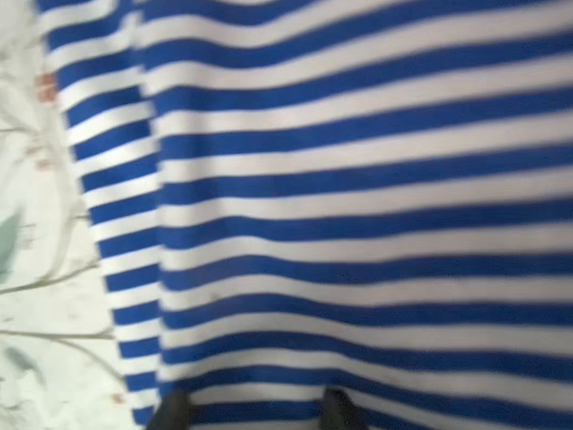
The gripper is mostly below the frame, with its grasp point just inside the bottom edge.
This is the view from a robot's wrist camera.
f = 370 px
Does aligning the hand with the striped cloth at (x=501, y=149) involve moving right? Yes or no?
Yes
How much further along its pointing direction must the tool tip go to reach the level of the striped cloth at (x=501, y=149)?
Something like 1.1 cm.
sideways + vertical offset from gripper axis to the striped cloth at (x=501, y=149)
Go 5.2 cm to the right and 6.3 cm up.
